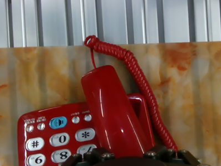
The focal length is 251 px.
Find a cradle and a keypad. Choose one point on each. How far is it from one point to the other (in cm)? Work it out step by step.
Cradle: pixel (138, 106), depth ≈ 30.4 cm
Keypad: pixel (57, 143), depth ≈ 29.7 cm
Difference in the image plane ≈ 10.5 cm
Depth difference = 30.4 − 29.7 = 0.7 cm
Straight-line distance = √(difference in the image plane² + depth difference²) = √(10.5² + 0.7²) = 10.5 cm
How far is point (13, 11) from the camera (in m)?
0.339
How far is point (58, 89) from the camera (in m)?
0.334
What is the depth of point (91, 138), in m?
0.296
